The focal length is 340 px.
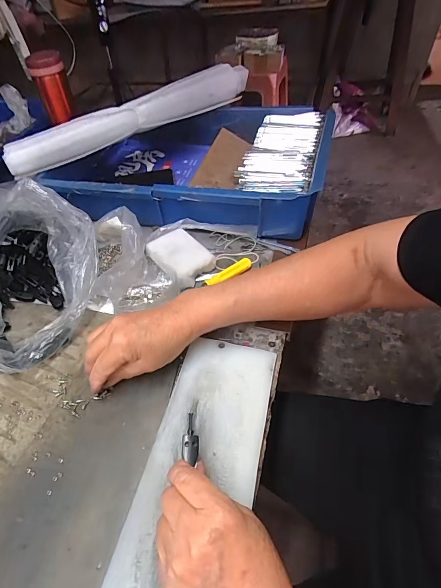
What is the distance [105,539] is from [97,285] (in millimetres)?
264

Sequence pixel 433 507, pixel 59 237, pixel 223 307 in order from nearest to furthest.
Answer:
pixel 433 507
pixel 223 307
pixel 59 237

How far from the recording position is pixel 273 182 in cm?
52.1

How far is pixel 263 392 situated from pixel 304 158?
36.6cm

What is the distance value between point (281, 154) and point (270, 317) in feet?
0.980

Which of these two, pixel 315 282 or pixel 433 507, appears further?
pixel 315 282

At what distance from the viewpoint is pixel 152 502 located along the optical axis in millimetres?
269

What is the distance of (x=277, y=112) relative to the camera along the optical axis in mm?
593

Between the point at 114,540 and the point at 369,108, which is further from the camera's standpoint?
the point at 369,108

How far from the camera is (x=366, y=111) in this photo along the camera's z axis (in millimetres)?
1805

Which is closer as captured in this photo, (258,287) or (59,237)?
(258,287)

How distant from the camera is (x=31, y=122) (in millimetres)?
670

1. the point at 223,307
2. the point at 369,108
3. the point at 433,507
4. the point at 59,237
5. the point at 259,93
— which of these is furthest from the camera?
the point at 369,108

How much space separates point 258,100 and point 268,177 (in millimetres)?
1186

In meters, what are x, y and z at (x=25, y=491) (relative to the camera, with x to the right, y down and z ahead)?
(-0.173, 0.175, 0.283)

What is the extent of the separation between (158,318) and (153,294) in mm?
115

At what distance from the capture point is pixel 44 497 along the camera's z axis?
0.917ft

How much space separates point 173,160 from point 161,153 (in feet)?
0.124

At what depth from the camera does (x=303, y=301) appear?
1.118 feet

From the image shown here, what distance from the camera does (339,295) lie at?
33.7 cm

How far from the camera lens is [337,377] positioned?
3.372 ft

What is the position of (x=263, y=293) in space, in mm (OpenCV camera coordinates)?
(40, 0, 335)

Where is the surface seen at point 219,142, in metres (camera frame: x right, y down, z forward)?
(-0.004, -0.264, 0.616)
